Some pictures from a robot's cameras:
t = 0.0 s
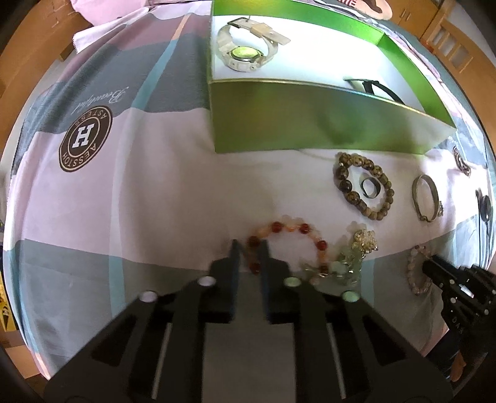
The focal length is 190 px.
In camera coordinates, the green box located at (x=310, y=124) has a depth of 0.118 m.
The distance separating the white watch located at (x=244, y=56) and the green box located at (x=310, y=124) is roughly 0.119 m.
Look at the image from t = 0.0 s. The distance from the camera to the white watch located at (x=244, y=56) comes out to 0.162 m.
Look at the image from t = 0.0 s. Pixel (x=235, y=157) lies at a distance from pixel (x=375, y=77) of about 0.279 m.
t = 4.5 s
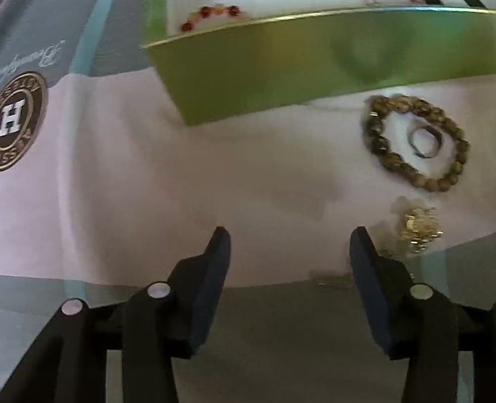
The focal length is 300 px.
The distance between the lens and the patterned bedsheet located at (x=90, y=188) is 0.163 m.
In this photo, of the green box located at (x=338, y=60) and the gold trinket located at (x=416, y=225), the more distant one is the gold trinket.
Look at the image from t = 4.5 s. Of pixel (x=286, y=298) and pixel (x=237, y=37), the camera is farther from pixel (x=286, y=298).
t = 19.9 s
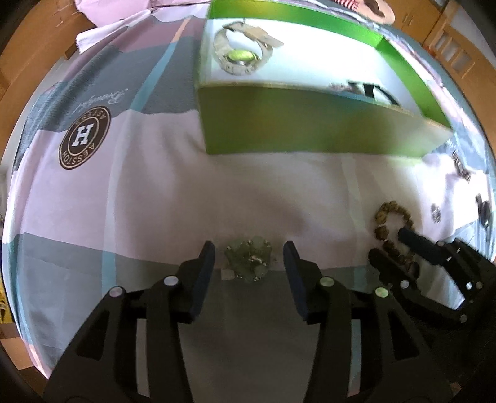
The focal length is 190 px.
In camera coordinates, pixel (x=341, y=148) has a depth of 0.154 m.
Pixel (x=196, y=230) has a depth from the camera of 0.131 m.
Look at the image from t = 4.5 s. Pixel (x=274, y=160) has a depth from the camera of 0.159 m.
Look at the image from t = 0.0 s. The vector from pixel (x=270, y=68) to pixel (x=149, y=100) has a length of 0.138 m.
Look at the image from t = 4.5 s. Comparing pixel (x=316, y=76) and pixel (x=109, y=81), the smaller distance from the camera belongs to pixel (x=316, y=76).
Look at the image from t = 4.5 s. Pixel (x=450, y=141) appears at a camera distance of 0.154 m.
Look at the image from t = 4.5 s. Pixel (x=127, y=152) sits 0.165 m from the camera.
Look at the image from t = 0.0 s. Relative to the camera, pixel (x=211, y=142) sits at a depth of 0.147 m.
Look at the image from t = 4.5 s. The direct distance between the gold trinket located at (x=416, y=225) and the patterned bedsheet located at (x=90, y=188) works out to 0.185 m.
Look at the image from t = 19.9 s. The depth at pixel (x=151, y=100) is 0.162 m.
